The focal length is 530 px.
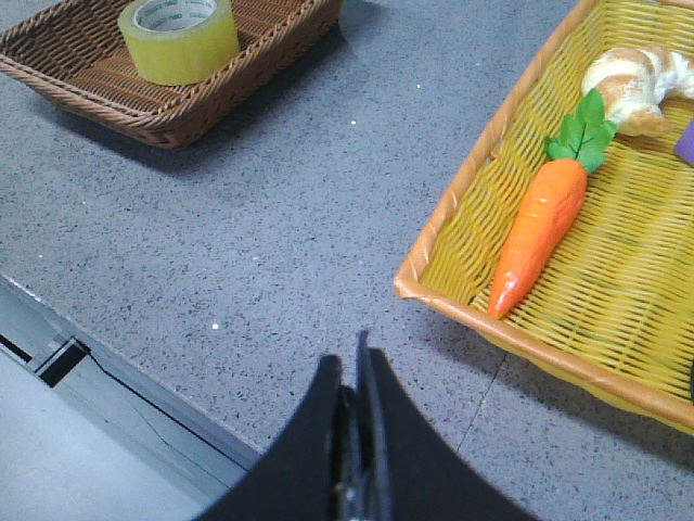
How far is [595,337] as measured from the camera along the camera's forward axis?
0.339 metres

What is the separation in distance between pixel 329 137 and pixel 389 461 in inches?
17.42

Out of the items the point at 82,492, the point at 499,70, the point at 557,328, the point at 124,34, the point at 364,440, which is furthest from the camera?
the point at 82,492

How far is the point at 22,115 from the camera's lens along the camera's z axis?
21.30 inches

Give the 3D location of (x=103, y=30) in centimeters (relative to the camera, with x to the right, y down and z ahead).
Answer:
(-26.0, -23.5, 58.4)

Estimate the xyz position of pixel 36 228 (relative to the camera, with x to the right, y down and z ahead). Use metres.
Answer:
(-0.250, -0.016, 0.439)

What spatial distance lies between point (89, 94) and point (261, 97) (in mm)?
162

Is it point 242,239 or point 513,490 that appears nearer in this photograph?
point 513,490

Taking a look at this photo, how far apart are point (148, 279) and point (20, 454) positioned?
0.896 meters

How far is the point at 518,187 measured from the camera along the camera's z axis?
400 mm

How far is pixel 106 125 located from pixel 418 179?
0.267m

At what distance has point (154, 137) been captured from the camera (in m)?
0.445

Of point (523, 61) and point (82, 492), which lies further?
point (82, 492)

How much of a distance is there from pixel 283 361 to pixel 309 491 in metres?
0.287

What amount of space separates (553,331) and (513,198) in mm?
104

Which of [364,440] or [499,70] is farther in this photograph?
[499,70]

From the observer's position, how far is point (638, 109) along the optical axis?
41.8cm

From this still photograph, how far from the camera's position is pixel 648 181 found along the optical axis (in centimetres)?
42.3

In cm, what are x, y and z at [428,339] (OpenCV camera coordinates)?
(5.6, 6.0, 35.2)

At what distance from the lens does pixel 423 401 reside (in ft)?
1.067

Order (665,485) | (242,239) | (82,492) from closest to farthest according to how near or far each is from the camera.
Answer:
(665,485) < (242,239) < (82,492)

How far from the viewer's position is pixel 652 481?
290mm

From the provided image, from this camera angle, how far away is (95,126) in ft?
1.719
